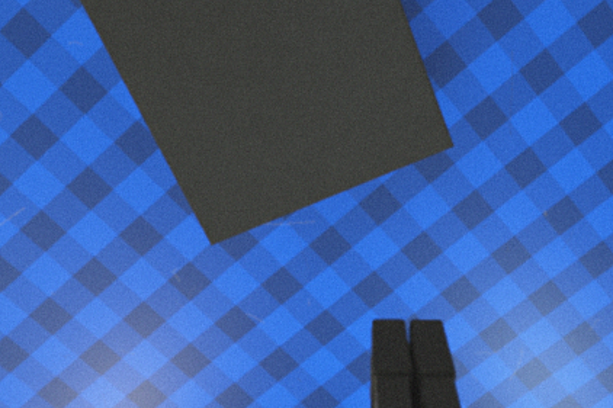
Seen from the wrist camera, the box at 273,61 is offset from the fingertips by 3.2 centimeters left.
To line the gripper up with the point at 363,57, it needs to move 0.8 centimeters left.
The axial distance from the jaws to the box is 6.3 centimeters.
Viewed through the wrist-mounted camera, the box is displaced vertically from the gripper's boresight by 5.1 centimeters up.
